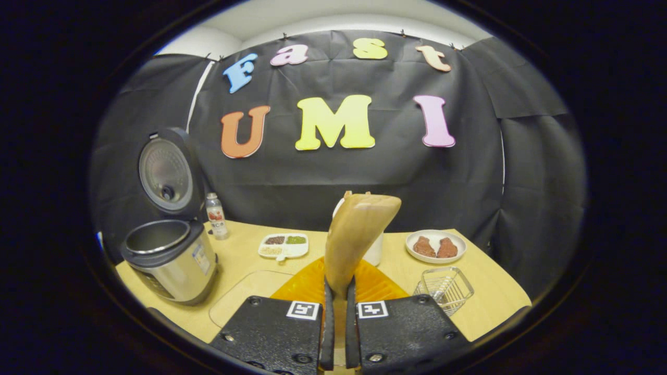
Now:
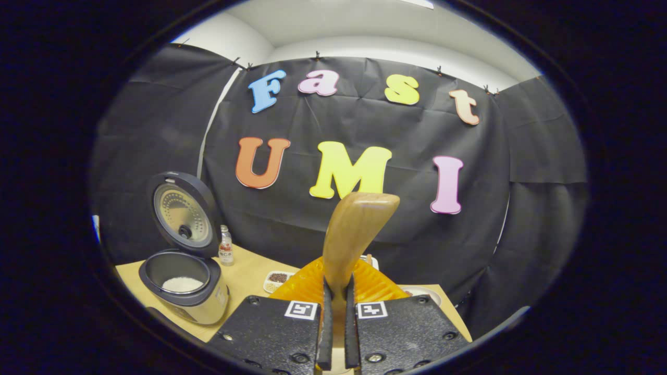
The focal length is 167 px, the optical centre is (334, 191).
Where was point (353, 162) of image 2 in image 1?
[334, 111]
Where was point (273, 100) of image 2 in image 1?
[248, 78]
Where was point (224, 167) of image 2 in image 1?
[209, 146]
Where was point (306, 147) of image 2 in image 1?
[286, 108]
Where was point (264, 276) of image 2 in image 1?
[259, 241]
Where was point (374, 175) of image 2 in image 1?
[357, 119]
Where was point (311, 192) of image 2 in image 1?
[298, 147]
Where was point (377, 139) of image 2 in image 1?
[354, 89]
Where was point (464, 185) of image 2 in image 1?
[452, 121]
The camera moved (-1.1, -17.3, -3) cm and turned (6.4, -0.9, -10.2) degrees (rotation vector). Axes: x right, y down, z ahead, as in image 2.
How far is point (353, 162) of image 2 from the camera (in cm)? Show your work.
Match in image 1: (334, 111)
Lens distortion: too large to triangulate
Estimated depth ≈ 77.0 cm
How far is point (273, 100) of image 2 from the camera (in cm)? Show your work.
Match in image 1: (248, 78)
Lens distortion: too large to triangulate
Estimated depth ≈ 80.8 cm
